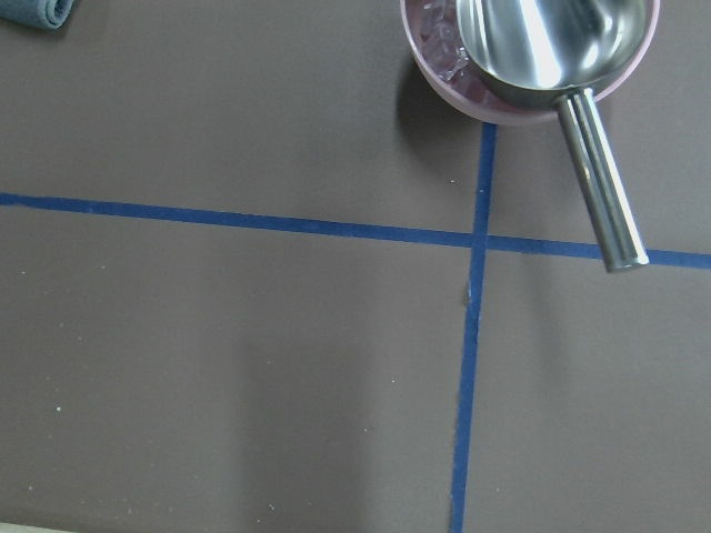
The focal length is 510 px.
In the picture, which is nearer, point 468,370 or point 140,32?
point 468,370

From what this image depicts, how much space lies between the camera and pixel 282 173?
37.8cm

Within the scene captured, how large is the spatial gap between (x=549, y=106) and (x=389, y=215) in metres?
0.133

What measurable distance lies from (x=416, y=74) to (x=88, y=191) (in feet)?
0.854

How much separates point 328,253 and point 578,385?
0.645ft

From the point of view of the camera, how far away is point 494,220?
364mm

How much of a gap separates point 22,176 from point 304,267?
0.756 ft

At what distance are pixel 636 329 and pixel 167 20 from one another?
411 mm

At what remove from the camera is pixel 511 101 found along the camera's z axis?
0.286 m

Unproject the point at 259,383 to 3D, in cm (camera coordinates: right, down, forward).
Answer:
(-7.0, 8.6, 37.0)

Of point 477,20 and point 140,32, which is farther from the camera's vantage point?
point 140,32

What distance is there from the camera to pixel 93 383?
1.244 ft

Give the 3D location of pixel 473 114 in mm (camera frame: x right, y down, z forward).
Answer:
(74, -95, 327)

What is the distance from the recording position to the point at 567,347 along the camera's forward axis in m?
0.356

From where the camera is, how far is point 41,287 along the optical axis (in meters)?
0.387

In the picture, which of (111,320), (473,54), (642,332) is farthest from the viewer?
(111,320)

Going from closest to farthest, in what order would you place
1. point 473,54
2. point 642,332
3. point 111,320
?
point 473,54 < point 642,332 < point 111,320

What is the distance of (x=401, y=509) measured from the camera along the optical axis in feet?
1.171

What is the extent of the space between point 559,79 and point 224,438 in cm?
31.8

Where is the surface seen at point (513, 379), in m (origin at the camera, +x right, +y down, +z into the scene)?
(0.109, 0.080, 0.357)

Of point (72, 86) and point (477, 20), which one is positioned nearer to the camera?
point (477, 20)

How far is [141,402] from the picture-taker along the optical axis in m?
0.376

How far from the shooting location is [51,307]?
385 mm
